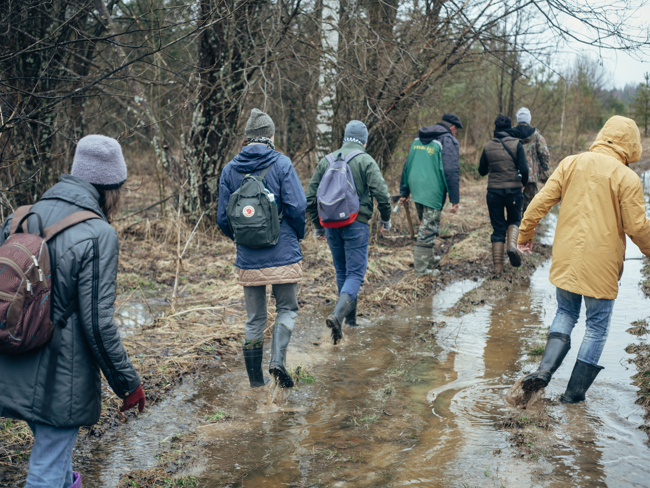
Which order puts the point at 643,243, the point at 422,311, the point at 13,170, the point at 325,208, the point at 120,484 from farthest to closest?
1. the point at 13,170
2. the point at 422,311
3. the point at 325,208
4. the point at 643,243
5. the point at 120,484

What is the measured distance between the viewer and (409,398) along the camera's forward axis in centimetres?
415

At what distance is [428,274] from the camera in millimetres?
7783

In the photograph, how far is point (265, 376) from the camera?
15.4ft

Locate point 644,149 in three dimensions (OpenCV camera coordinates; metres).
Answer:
(19.12, -5.67, 32.90)

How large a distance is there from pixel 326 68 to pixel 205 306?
4454 millimetres

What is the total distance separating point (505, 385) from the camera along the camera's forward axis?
437cm

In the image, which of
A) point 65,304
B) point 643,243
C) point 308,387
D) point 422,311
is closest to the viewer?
point 65,304

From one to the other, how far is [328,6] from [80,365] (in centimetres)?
766

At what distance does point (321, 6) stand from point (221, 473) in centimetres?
751

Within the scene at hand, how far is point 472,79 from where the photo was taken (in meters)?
17.3

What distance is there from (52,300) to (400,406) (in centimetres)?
261

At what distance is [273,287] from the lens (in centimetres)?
429

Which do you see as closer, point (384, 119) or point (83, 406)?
point (83, 406)

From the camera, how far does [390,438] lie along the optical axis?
3497 mm

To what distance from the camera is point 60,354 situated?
2.22m

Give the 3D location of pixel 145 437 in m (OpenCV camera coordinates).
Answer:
(-1.17, 1.26, 3.57)

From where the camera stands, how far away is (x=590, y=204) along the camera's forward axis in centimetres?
376

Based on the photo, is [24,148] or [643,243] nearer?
[643,243]

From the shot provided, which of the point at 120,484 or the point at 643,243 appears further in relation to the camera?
the point at 643,243

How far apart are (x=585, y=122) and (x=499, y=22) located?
66.9 feet

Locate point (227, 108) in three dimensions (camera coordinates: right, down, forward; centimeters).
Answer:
(-173, -239, 970)

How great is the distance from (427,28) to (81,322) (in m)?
8.21
